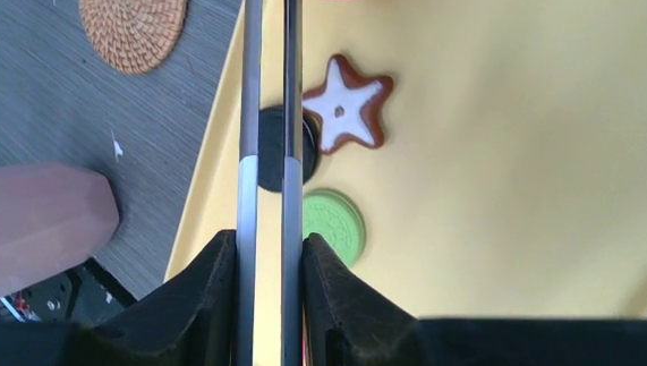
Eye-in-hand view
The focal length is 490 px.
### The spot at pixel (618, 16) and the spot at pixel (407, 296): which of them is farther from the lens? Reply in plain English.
That's the spot at pixel (407, 296).

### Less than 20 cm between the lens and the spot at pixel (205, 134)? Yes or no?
no

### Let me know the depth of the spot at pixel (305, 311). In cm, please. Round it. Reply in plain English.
The spot at pixel (305, 311) sits about 12 cm away.

